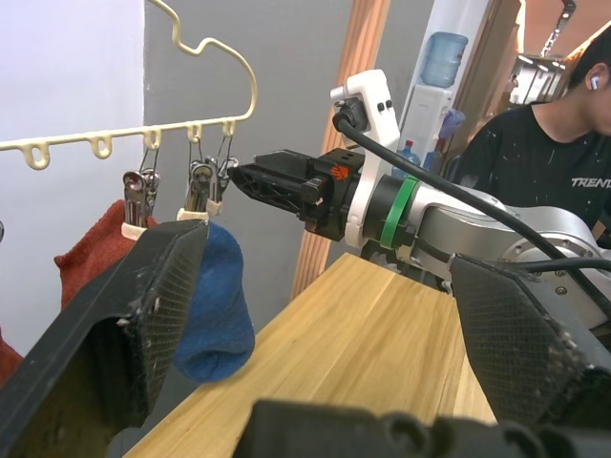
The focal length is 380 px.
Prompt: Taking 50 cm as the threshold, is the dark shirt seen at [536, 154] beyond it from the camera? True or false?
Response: True

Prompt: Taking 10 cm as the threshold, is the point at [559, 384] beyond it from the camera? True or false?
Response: False

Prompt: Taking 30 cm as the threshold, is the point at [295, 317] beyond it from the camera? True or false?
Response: True

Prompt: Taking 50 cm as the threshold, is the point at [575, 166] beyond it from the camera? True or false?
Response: True

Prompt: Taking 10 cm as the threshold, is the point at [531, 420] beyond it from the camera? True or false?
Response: False

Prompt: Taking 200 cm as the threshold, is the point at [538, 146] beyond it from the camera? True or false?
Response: False

